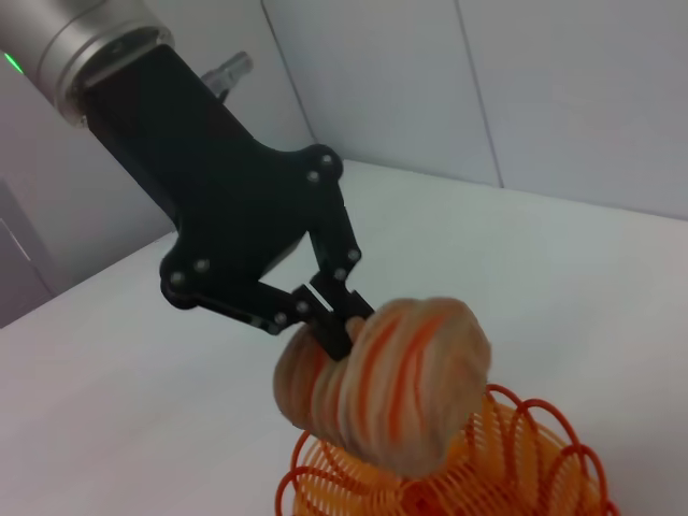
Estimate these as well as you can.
### What's the depth of the basket at pixel (527, 453) in this frame in centimetres? Answer in JSON.
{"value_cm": 34.1}

### The pale wall at pixel (484, 87) is how far from the camera in centimetres? Answer in JSON.
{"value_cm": 60.9}

### Depth to the point at (266, 55), please. Measure in centimetres. Answer in JSON.
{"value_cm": 95.0}

### Compare the depth of the point at (133, 212) and the point at (475, 19); which is closer to the camera? Answer in JSON.
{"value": "point at (475, 19)"}

### If I'm looking through this camera, how far away is the point at (152, 238) in centimetres? Answer in JSON.
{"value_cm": 94.2}

### Camera-to-point at (446, 266) range in centimetres? Answer in JSON.
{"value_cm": 57.8}

